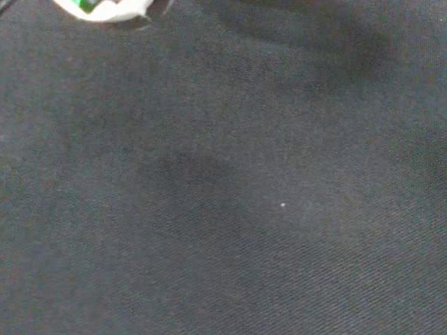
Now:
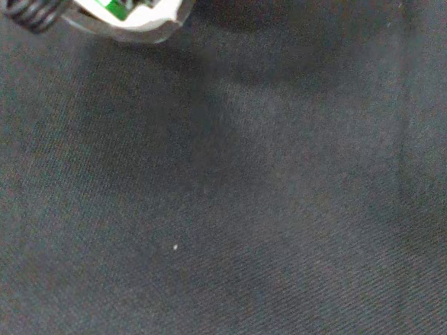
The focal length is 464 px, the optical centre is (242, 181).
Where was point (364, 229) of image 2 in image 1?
[426, 189]
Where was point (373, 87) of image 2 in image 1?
[427, 69]
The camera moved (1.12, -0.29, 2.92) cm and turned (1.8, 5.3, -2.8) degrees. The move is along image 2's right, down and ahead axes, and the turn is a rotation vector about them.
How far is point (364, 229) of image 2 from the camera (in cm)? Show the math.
Match in image 1: (426, 189)
Lens distortion: small
Without the rotation = (426, 189) rotated by (-1.8, -5.3, 2.8) degrees = (377, 211)
Shift in y = 211 - 229 = -18 px
Pixels from centre = 211 - 181 = 30 px
Depth = (focal length * move down - pixels from centre * move ahead) / shift = (464 * (-0.29) - 30 * 2.92) / (-18) = (-134.56 - 87.6) / (-18) = -222.16 / (-18) = 12.3 cm
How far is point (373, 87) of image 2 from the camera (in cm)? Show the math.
Match in image 1: (427, 69)
Lens distortion: small
Without the rotation = (427, 69) rotated by (-1.8, -5.3, 2.8) degrees = (382, 95)
Shift in x = 382 - 373 = 9 px, too small to triangulate
Estimated depth ~ 13.8 cm
